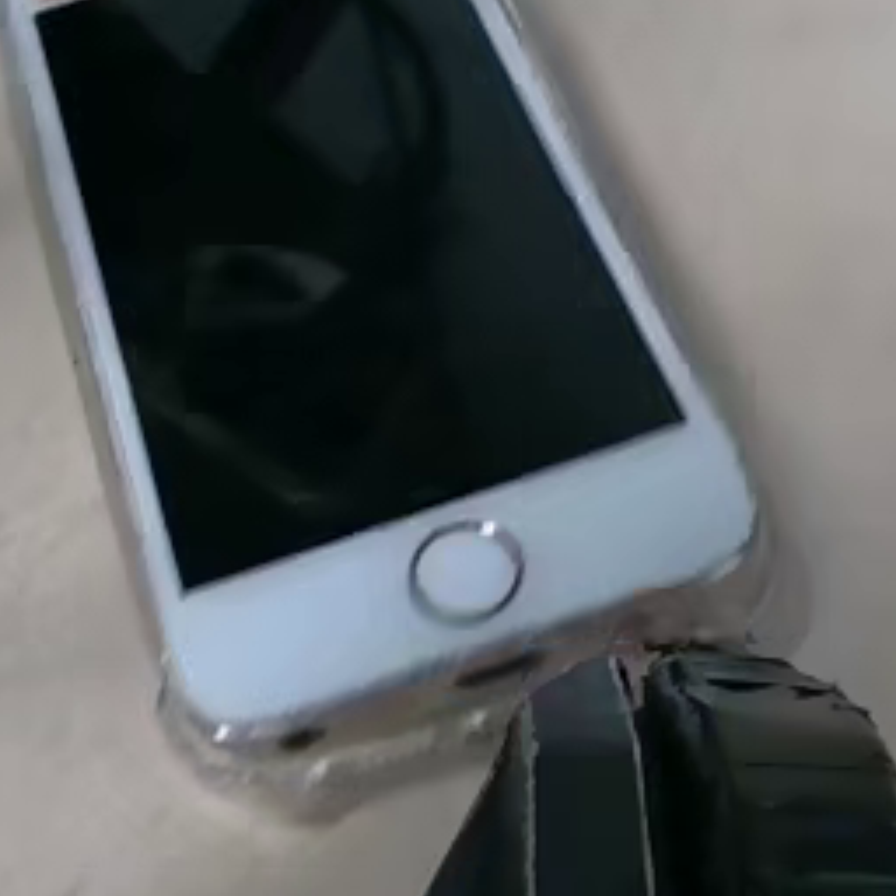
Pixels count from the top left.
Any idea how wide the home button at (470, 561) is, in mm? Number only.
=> 10
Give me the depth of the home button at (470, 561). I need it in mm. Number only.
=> 127
